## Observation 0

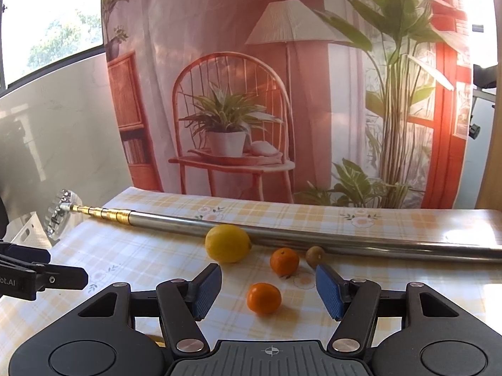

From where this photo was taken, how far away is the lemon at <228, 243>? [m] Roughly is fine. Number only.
0.35
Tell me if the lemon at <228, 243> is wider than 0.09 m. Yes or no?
No
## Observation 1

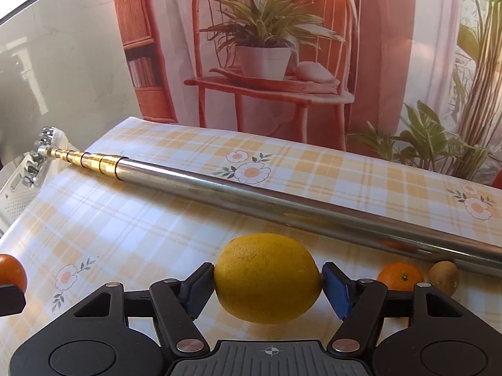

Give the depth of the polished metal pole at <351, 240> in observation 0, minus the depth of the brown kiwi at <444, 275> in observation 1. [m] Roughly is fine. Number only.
0.19
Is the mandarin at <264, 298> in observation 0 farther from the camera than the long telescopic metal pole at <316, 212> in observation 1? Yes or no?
Yes
